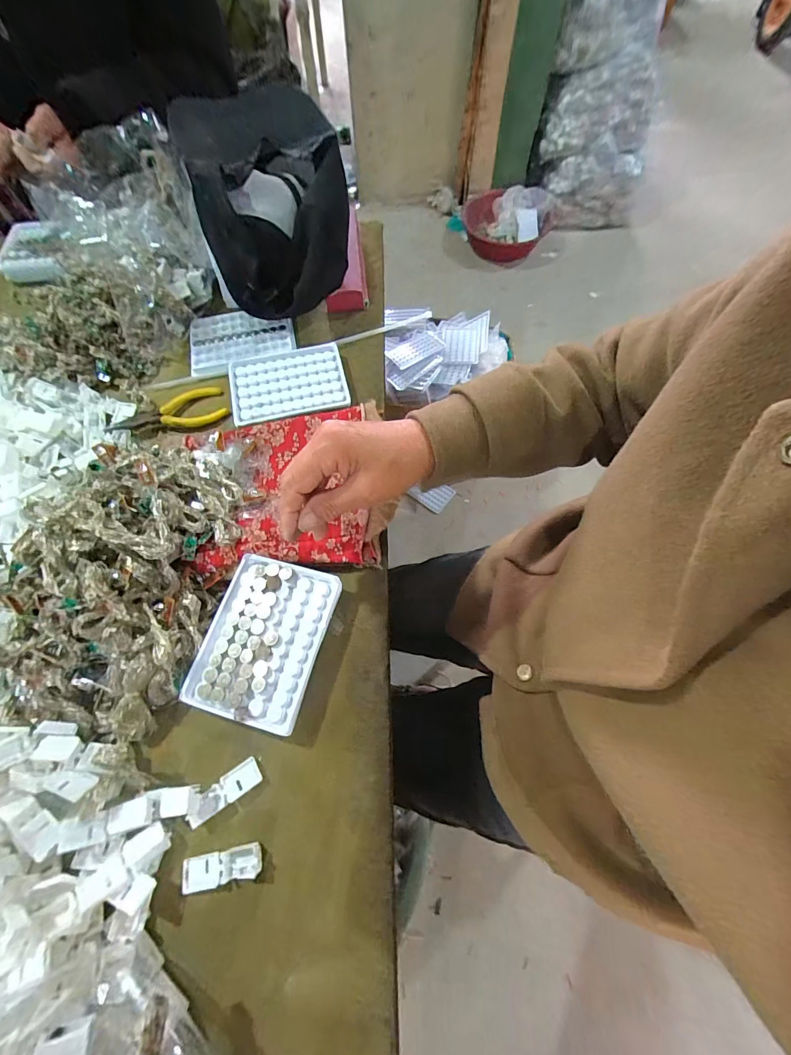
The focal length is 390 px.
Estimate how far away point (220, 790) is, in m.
0.290
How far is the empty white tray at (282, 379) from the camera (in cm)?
45.2
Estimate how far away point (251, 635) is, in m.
0.324
